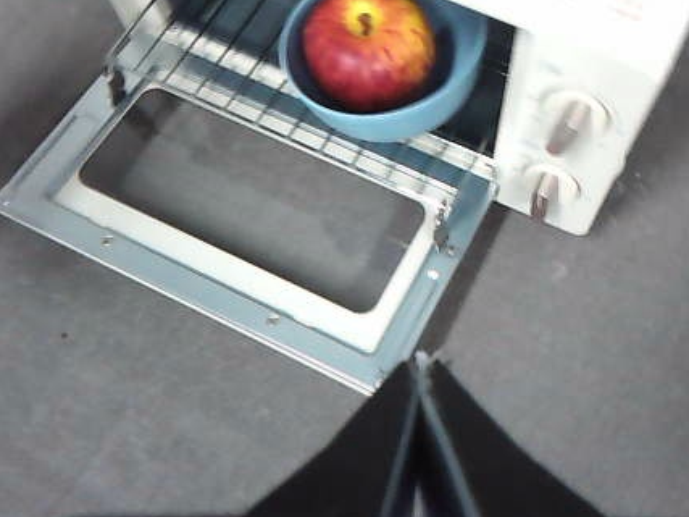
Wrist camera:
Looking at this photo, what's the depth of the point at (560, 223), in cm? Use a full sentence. The distance from the camera to the point at (560, 223) is 46.2 cm.
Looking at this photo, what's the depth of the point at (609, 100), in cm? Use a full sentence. The distance from the camera to the point at (609, 100) is 33.4 cm.
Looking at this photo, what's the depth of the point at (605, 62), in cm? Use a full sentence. The distance from the camera to the point at (605, 62) is 31.4 cm.
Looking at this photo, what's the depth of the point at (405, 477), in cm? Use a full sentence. The distance from the camera to the point at (405, 477) is 10.0 cm.
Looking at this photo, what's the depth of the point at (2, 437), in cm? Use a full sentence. The distance from the camera to the point at (2, 437) is 48.1 cm.
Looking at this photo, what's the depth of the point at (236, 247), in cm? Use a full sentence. The distance from the camera to the point at (236, 247) is 52.2 cm.
